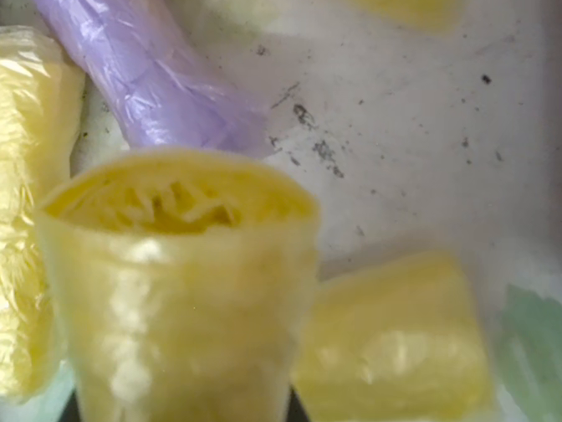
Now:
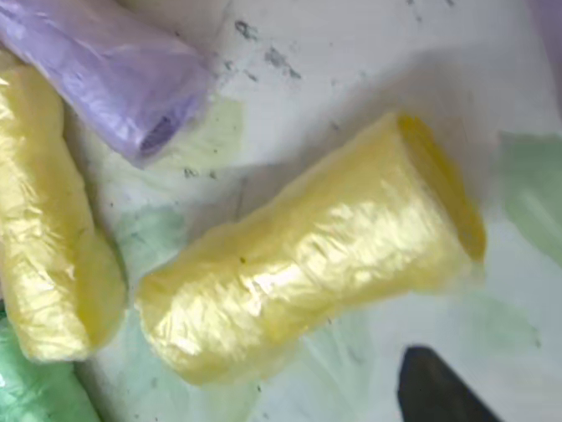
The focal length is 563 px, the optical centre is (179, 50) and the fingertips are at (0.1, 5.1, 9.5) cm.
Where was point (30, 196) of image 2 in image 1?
[26, 203]
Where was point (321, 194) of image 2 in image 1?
[358, 297]
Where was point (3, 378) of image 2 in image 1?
out of view
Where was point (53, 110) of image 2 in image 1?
[74, 121]
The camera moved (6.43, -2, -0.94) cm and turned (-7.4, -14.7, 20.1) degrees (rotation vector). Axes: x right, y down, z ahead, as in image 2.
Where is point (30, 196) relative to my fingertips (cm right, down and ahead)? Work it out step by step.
Same point in image 1: (26, 203)
Lens distortion: small
Corrected for the turn = (26, 203) rotated by (7.4, 14.7, -20.1) degrees = (219, 142)
Parallax in x = 219 − 30 = 189 px
Pixels from centre = 219 − 179 = 40 px
Depth = (focal length × move right − pixels from centre × move ahead) ÷ parallax = (563 × 6.43 − 40 × (-0.94)) ÷ 189 = (3620.09 − (-37.6)) ÷ 189 = 3657.69 ÷ 189 = 19.4 cm
Right of the camera ≈ -5.1 cm
Down from the camera ≈ 4.7 cm
Offset = (right, down, depth) − fingertips = (-5.1, 4.7, 19.4) − (0.1, 5.1, 9.5) = (-5.2, -0.4, 9.9) cm
Between the fingers? no
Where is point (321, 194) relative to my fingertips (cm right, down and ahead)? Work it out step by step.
Same point in image 1: (358, 297)
Lens distortion: small
Corrected for the turn = (358, 297) rotated by (7.4, 14.7, -20.1) degrees = (594, 135)
Parallax in x = 594 − 321 = 273 px
Pixels from centre = 594 − 179 = 415 px
Depth = (focal length × move right − pixels from centre × move ahead) ÷ parallax = (563 × 6.43 − 415 × (-0.94)) ÷ 273 = (3620.09 − (-390.1)) ÷ 273 = 4010.19 ÷ 273 = 14.7 cm
Right of the camera ≈ 3.7 cm
Down from the camera ≈ 3.5 cm
Offset = (right, down, depth) − fingertips = (3.7, 3.5, 14.7) − (0.1, 5.1, 9.5) = (3.6, -1.6, 5.2) cm
Between the fingers? no
